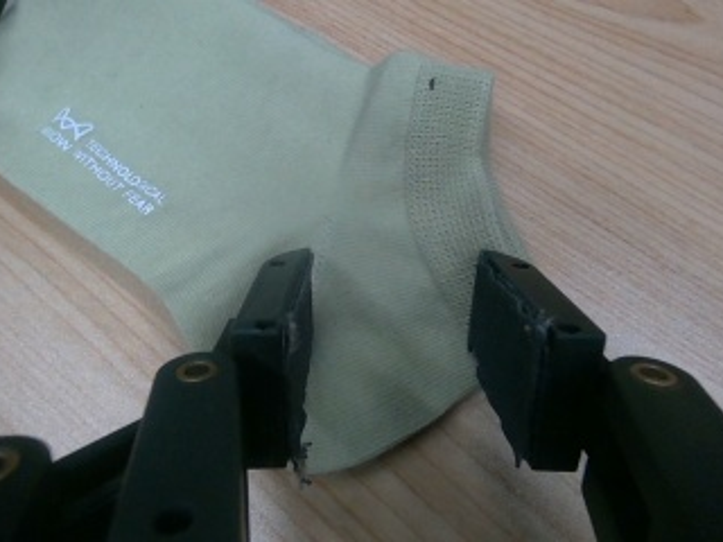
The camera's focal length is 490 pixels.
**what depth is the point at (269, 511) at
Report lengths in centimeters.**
10.4 centimeters

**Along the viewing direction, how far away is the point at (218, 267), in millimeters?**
101 millimeters

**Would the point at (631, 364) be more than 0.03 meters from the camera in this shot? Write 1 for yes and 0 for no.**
1

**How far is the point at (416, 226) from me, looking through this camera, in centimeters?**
10.0 centimeters

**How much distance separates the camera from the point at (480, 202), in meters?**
0.101 meters

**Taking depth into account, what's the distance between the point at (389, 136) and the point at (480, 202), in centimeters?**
3.6 centimeters

